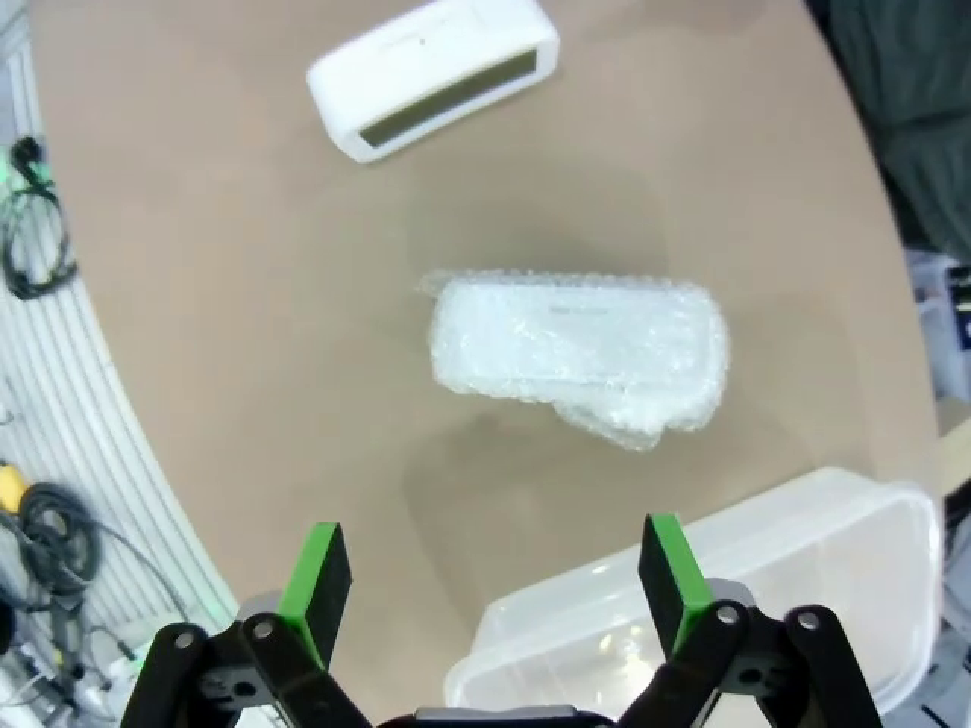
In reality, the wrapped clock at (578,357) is 3.1 inches wide.
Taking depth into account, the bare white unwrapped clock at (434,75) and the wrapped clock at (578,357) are 6.4 inches apart.
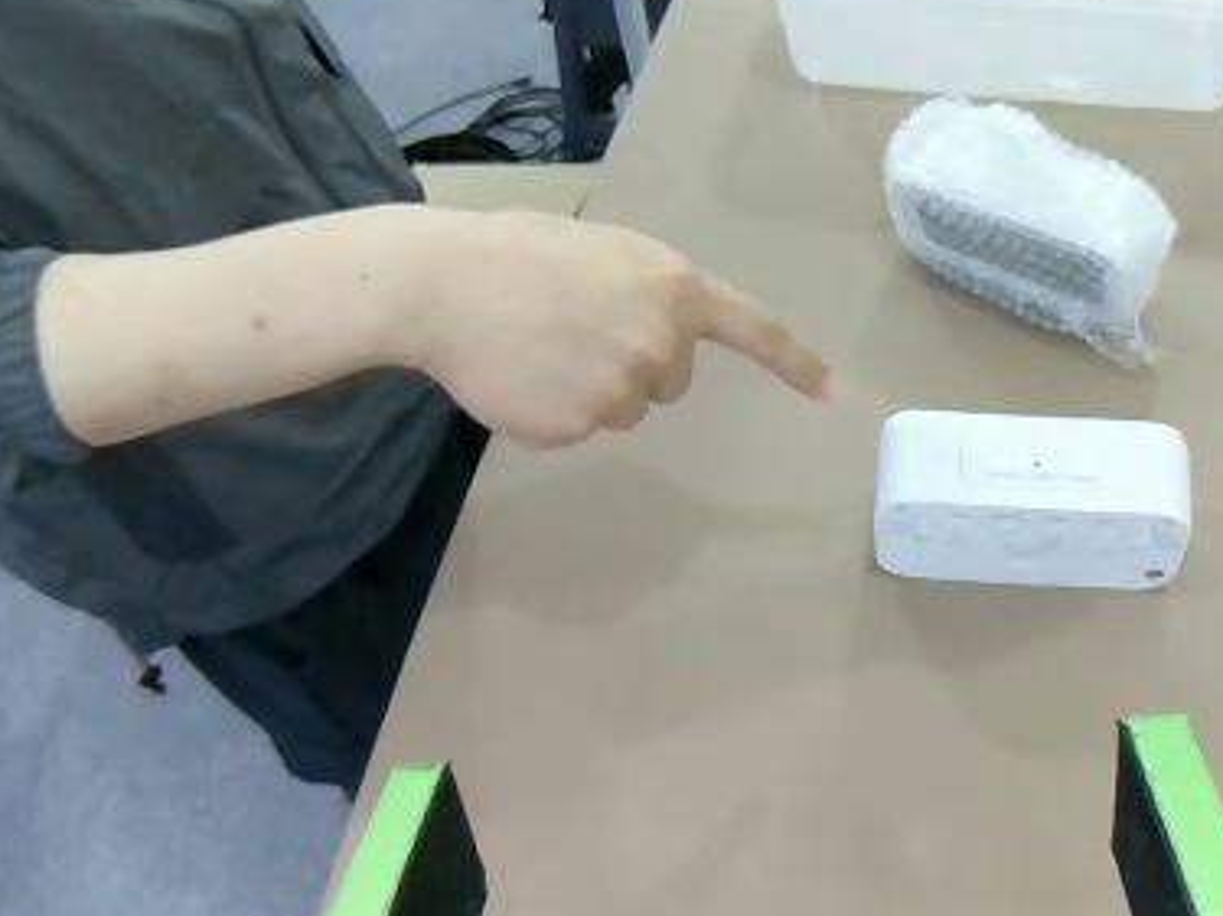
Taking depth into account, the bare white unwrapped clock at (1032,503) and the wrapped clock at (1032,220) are 6.5 inches apart.
